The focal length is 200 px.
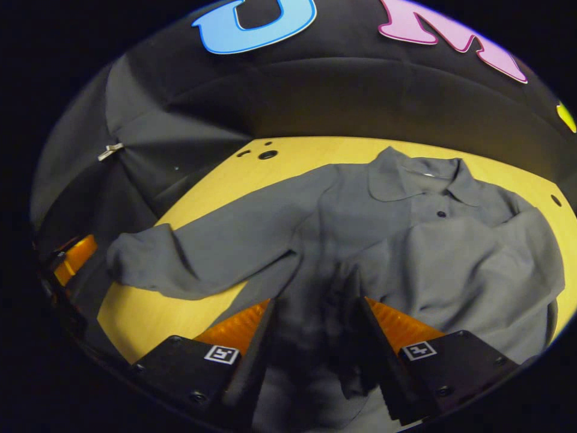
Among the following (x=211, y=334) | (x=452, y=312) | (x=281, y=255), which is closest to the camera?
(x=211, y=334)

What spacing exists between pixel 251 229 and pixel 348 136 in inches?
15.19

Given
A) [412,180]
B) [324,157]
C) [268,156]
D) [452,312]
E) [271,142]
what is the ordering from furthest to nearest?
[271,142] > [268,156] > [324,157] > [412,180] > [452,312]

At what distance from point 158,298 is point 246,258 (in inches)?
7.02

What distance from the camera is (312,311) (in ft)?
0.559

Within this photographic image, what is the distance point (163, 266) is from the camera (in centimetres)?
22.7

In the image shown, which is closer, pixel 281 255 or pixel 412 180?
pixel 281 255

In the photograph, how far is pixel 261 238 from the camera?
25.3 centimetres

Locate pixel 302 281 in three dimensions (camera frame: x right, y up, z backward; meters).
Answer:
(0.014, -0.080, -0.201)

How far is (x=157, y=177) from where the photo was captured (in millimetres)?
519

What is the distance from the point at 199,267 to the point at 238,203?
139 mm

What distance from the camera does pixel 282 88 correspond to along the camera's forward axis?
348 millimetres

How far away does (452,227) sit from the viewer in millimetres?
190

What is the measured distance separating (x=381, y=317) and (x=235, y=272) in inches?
7.02

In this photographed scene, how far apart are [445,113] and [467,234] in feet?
1.076

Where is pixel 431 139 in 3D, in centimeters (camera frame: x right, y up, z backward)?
(35.0, 22.6, -34.8)

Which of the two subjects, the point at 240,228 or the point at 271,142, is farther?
the point at 271,142

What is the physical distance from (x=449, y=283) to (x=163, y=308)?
0.378 meters

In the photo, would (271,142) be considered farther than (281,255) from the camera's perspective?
Yes

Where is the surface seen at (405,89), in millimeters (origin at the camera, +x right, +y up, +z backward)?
(232, 311, -263)

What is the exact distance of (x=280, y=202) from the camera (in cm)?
29.8

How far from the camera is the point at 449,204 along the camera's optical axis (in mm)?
221

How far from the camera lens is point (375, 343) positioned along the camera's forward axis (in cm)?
7.1
